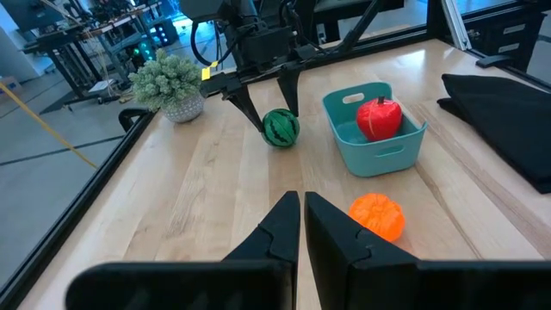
dist the watermelon located at [280, 128] to the spot at [466, 164]?
A: 53 cm
B: 11 cm
C: 116 cm
D: 24 cm

D

dist the spot at [343, 271] to the spot at [433, 198]?
A: 18 cm
B: 28 cm

B

dist the spot at [382, 118] to the spot at [412, 199]?
A: 11 cm
B: 6 cm

A

